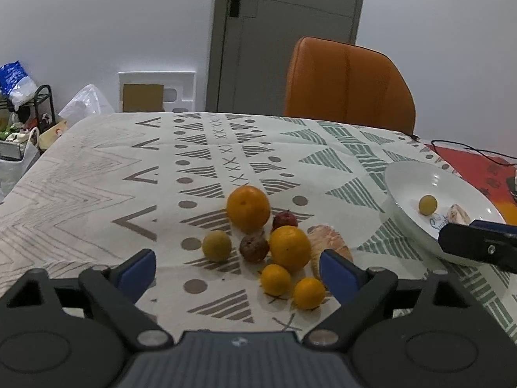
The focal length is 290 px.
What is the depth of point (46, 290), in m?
0.07
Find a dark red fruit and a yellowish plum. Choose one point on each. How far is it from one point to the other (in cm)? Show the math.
Dark red fruit: at (254, 248), depth ≈ 24.3 cm
Yellowish plum: at (216, 245), depth ≈ 23.9 cm
Offset across the image ≈ 3.1 cm
Depth offset = 24.3 - 23.9 = 0.4 cm
Total distance = sqrt(offset across the image^2 + depth offset^2) = sqrt(3.1^2 + 0.4^2) = 3.1 cm
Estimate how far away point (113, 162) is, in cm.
36.0
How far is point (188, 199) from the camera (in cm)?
30.4
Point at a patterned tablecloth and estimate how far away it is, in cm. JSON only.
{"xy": [92, 189], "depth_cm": 30.5}
